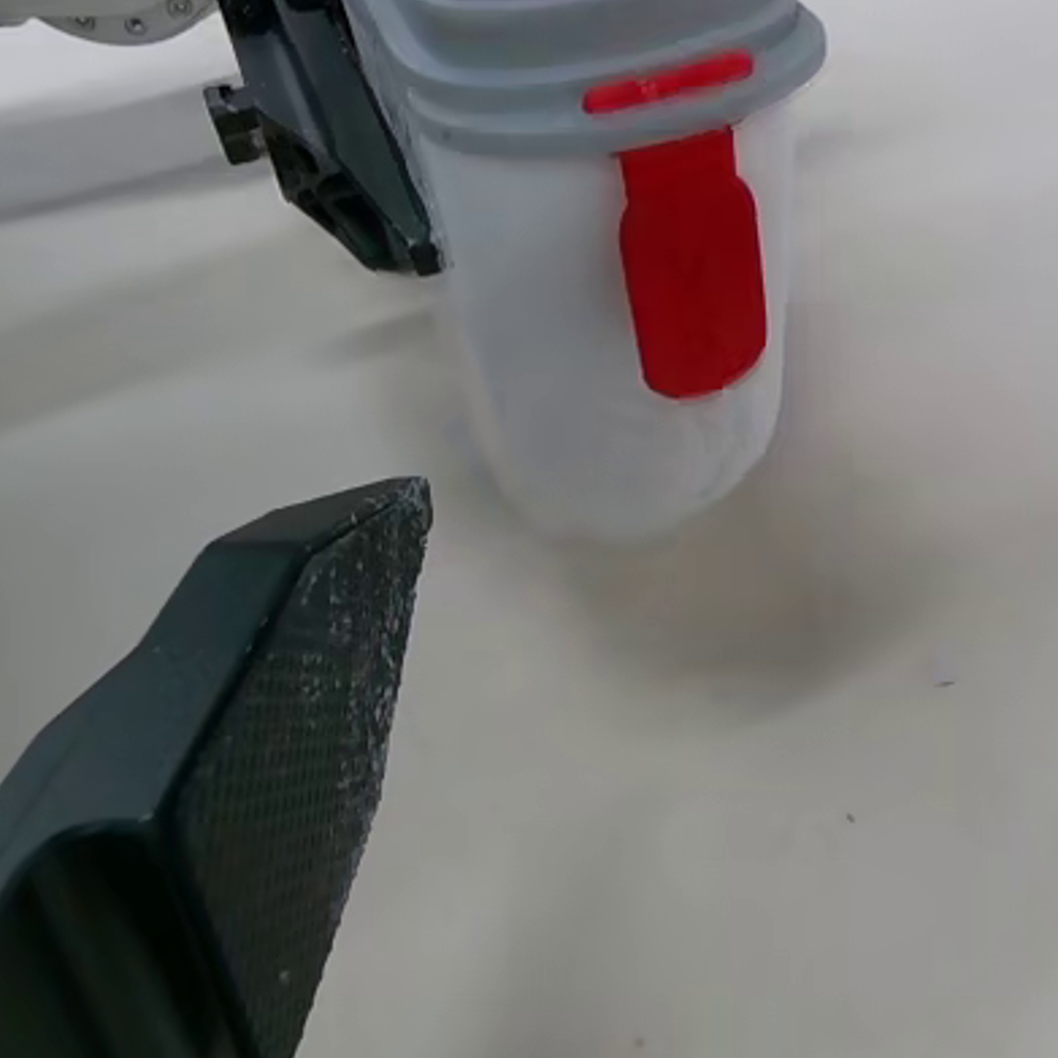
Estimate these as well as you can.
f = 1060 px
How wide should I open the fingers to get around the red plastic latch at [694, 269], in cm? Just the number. 1.4
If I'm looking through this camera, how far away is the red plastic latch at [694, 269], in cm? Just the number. 10.5
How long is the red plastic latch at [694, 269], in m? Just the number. 0.026
